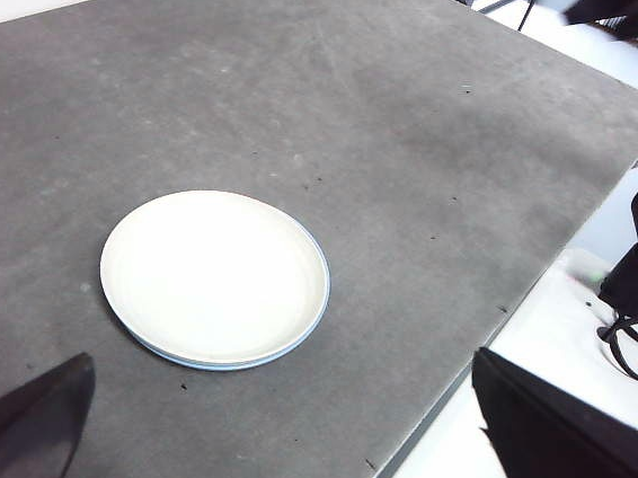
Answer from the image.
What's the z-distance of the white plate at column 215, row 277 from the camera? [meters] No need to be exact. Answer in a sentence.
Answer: Along the camera's viewing axis, the white plate at column 215, row 277 is 0.49 m out.
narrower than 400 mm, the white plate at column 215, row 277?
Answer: yes
